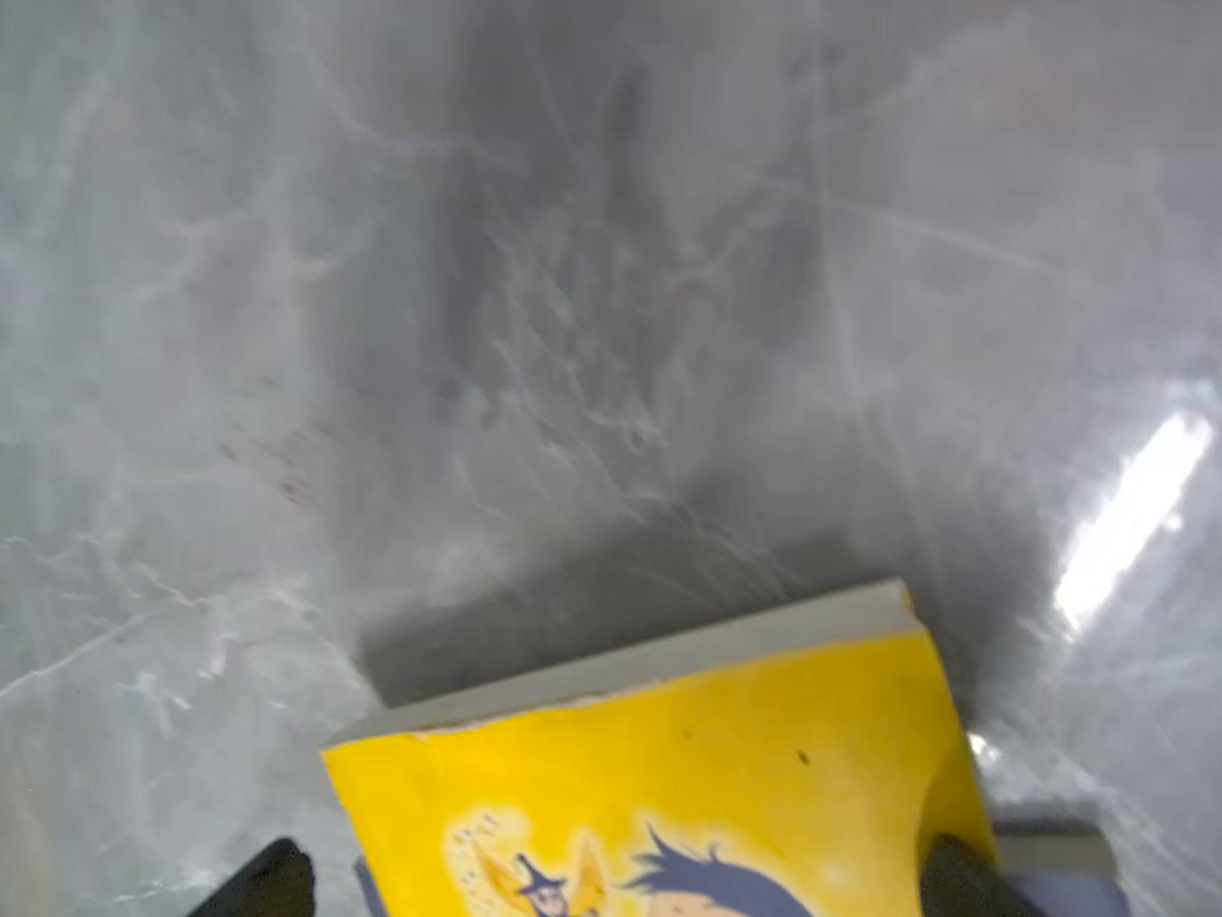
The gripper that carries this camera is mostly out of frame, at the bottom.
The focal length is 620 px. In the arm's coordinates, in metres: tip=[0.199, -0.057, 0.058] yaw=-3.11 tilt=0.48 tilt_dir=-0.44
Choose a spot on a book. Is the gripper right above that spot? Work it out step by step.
Book: at (652, 826)
Going straight down, the gripper lands at: (650, 779)
Offset right in the picture ≈ 0.001 m
Offset up in the picture ≈ -0.009 m
Picture right, in the arm's axes = (cos(yaw), sin(yaw)) = (cos(-3.11), sin(-3.11)) = (-1.000, -0.032)
Picture up, in the arm's axes = (-sin(yaw), cos(yaw)) = (0.032, -1.000)
Move = offset right × picture right + offset up × picture up = 0.001 × (-1.000, -0.032) + (-0.009) × (0.032, -1.000) = (-0.001, 0.009) m
Goal = tip + move = (0.199, -0.057) + (-0.001, 0.009) = (0.198, -0.048) m
Distance to move = √((-0.001)² + 0.009²) = 0.009 m
Lined up (within 0.02 m)? 0.009 < 0.02, so yes
